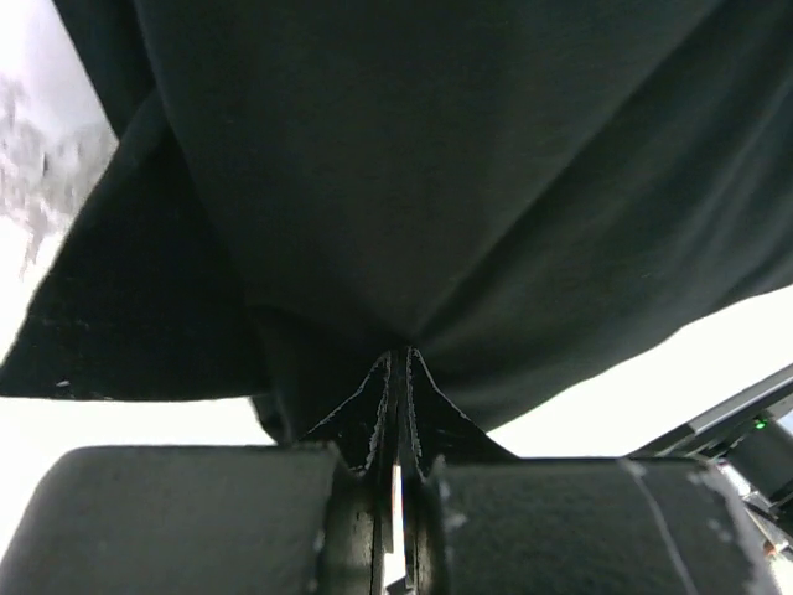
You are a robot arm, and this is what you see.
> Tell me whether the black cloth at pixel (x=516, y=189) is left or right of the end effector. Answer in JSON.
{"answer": "right"}
